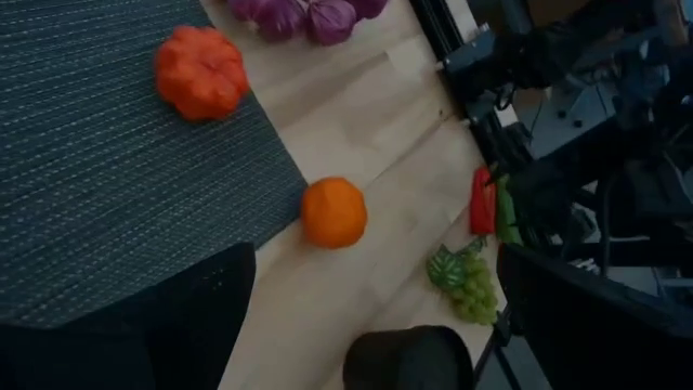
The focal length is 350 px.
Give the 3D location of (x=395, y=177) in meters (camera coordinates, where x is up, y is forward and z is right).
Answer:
(0.030, 0.494, 0.066)

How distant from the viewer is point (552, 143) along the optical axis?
3131 mm

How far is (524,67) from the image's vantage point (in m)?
0.511

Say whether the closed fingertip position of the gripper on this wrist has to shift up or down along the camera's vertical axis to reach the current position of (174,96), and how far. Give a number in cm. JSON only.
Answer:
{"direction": "up", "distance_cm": 10.3}

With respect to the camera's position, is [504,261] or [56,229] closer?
[504,261]

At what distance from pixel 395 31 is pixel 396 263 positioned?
1.163 feet

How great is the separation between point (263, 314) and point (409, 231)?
238 mm

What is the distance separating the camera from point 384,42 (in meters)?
0.522

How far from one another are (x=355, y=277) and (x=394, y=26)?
0.388m

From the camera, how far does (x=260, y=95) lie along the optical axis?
0.378m

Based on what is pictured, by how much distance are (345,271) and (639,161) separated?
33.6 centimetres

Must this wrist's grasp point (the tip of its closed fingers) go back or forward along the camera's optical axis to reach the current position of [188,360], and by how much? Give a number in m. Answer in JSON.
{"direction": "back", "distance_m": 0.040}

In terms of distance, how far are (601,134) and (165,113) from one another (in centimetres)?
46.5

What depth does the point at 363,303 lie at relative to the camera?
426 millimetres

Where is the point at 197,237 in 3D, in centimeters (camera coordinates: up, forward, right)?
(-3.6, 31.6, -13.7)

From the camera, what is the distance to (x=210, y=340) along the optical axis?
7.8 centimetres

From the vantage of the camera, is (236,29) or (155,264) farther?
(236,29)

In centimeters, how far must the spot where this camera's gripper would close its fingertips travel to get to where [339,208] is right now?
23.4

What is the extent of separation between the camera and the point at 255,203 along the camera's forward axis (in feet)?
1.168

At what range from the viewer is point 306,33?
42.9cm

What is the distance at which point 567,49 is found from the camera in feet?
1.575

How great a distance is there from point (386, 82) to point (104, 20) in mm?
340

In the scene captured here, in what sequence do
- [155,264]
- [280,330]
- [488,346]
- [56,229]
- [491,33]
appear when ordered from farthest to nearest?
[491,33] → [488,346] → [280,330] → [155,264] → [56,229]

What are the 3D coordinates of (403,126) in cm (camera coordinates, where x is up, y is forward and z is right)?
(10.7, 52.1, 8.1)

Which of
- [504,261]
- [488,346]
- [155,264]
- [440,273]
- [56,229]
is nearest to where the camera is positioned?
[504,261]

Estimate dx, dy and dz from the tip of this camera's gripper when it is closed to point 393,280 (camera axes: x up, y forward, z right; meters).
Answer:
(-0.089, 0.354, 0.049)

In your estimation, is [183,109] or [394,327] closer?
[183,109]
